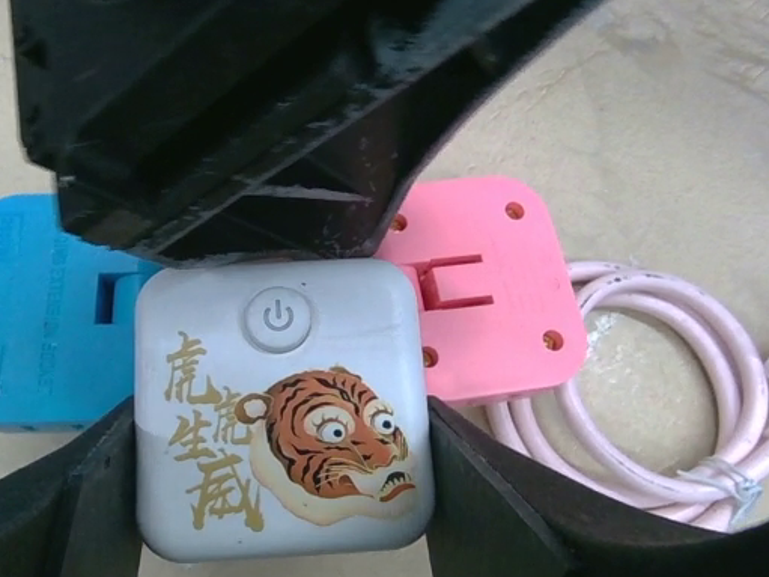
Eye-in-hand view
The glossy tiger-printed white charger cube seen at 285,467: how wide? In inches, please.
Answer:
Looks like 2.2 inches.
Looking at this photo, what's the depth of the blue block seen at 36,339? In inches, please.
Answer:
Maybe 6.6 inches.
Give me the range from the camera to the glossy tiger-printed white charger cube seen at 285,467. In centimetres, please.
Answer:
Depth: 11.9 centimetres.
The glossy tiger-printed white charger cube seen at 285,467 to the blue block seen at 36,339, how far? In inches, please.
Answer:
Approximately 3.2 inches.
